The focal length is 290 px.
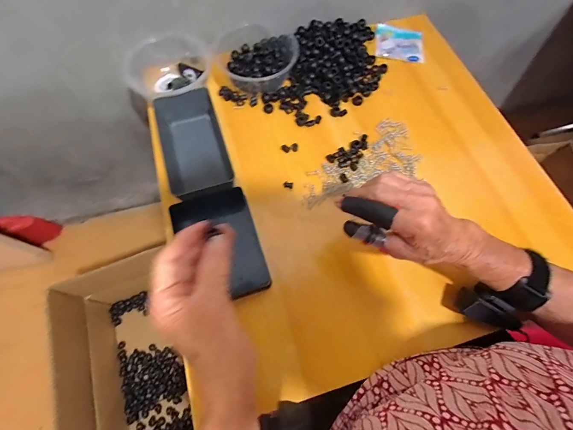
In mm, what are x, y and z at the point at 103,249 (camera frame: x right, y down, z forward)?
(-615, 116, 970)

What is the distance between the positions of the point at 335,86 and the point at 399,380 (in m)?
0.451

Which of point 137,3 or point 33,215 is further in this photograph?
point 33,215

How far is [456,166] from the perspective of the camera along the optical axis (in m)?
0.469

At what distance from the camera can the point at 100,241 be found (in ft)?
3.190

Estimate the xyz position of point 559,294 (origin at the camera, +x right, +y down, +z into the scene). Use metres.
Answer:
(0.289, 0.084, 0.306)

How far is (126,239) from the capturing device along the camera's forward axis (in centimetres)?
99.5

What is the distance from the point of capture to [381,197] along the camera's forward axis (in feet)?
0.949

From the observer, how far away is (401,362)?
334mm

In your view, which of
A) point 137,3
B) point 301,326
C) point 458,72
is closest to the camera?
point 301,326

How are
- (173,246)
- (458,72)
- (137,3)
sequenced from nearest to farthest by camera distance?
(173,246)
(137,3)
(458,72)

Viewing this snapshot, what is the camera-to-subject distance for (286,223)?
1.415ft

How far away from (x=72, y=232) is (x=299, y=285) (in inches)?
36.19

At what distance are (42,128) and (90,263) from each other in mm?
492

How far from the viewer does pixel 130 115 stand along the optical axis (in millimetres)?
645

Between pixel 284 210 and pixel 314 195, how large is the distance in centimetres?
5.1

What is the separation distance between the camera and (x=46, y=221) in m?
0.910

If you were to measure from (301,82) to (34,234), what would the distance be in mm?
927

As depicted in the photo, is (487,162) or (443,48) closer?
(487,162)

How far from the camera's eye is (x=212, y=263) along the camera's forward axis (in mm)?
235

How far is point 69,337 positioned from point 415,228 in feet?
2.340

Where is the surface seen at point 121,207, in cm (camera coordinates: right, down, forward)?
(-54.3, -2.4, 95.1)

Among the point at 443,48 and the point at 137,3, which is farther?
the point at 443,48
